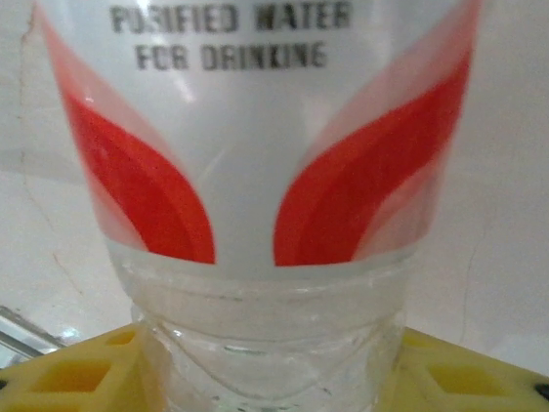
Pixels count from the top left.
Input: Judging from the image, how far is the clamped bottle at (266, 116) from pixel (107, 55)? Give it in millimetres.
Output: 28 mm
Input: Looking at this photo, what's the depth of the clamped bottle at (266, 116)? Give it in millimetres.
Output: 62 mm
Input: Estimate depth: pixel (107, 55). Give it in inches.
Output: 2.4 in
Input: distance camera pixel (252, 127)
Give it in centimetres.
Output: 6.2 cm
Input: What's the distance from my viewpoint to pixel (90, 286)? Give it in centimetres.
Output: 15.0 cm
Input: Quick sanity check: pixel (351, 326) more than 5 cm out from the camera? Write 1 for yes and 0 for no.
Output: 1
